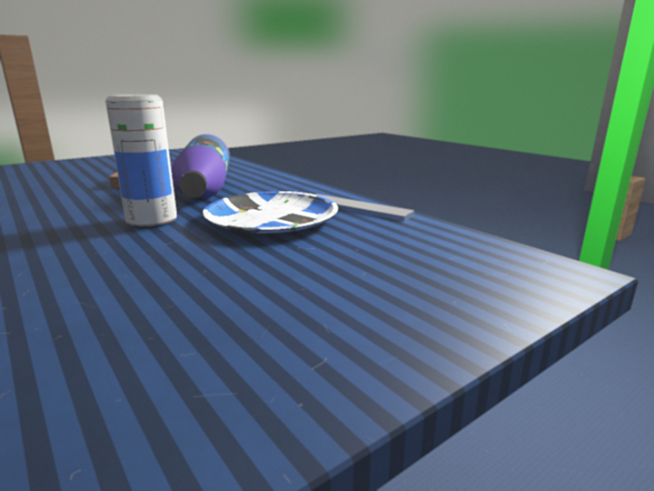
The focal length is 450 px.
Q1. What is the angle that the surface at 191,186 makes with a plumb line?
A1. 0 degrees.

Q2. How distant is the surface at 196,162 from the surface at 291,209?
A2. 0.131 meters.

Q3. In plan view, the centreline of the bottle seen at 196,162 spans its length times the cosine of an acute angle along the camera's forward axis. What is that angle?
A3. 9 degrees.

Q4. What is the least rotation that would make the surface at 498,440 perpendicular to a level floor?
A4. 90 degrees.

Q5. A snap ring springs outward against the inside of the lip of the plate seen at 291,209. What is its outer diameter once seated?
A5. 0.139 meters.

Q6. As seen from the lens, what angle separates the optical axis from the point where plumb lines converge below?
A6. 69 degrees.

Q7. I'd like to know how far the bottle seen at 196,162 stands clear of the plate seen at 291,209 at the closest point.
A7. 0.016 meters.

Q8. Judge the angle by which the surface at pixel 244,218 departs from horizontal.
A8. 0 degrees.

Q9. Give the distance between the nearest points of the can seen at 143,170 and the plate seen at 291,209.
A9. 0.033 meters.

